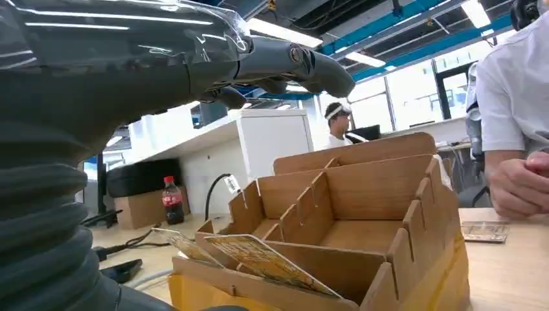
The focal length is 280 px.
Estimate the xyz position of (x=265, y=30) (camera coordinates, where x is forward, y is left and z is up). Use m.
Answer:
(3.166, 0.151, 1.446)

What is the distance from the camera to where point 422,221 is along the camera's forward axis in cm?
16.0

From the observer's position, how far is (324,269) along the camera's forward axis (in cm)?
16.2

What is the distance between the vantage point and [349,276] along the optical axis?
0.492ft

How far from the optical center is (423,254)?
6.15 inches

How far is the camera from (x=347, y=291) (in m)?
0.153

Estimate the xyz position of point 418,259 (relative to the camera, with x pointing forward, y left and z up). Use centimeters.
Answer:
(15.1, -7.6, -5.6)

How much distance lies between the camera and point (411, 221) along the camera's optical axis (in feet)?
0.487

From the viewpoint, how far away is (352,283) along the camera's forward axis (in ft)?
0.491

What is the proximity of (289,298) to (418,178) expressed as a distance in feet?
0.428

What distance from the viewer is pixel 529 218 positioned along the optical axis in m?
0.347

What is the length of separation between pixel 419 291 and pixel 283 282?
2.87 inches
